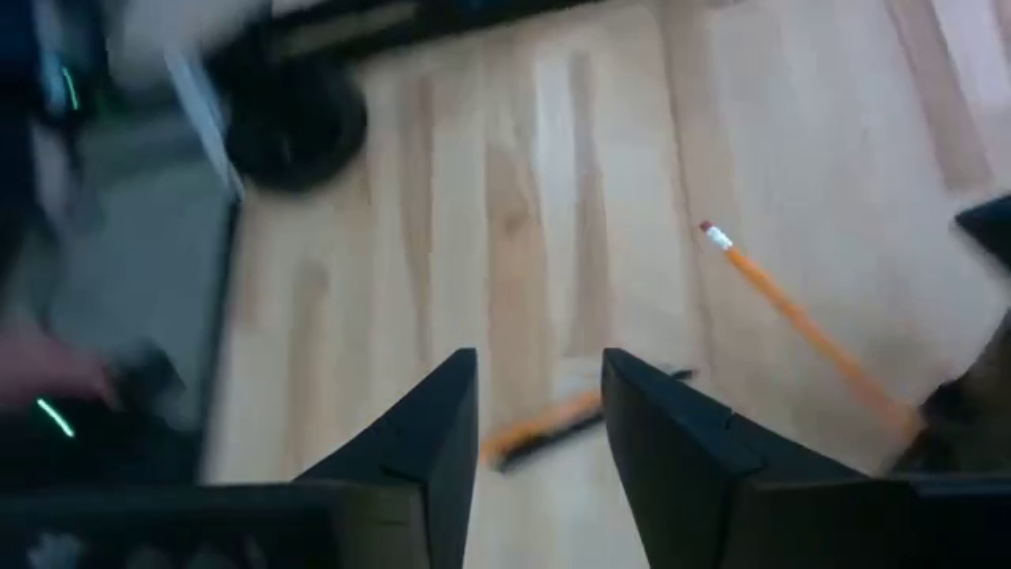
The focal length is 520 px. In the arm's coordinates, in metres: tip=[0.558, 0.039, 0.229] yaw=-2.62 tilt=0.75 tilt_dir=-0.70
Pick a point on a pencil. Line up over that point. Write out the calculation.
Pencil: at (896, 413)
Where the gripper would land: (634, 429)
Gap right in the image ≈ 0.143 m
Gap up in the image ≈ 0.006 m
Image right, in the arm's axes = (cos(yaw), sin(yaw)) = (cos(-2.62), sin(-2.62)) = (-0.867, -0.498)
Image up, in the arm's axes = (-sin(yaw), cos(yaw)) = (0.498, -0.867)
Move = gap right × image right + gap up × image up = 0.143 × (-0.867, -0.498) + 0.006 × (0.498, -0.867) = (-0.121, -0.076) m
Goal = tip + move = (0.558, 0.039) + (-0.121, -0.076) = (0.437, -0.037) m
Distance to move = √((-0.121)² + (-0.076)²) = 0.143 m
Lined up to begin with (within 0.02 m)? 0.143 ≥ 0.02, so no
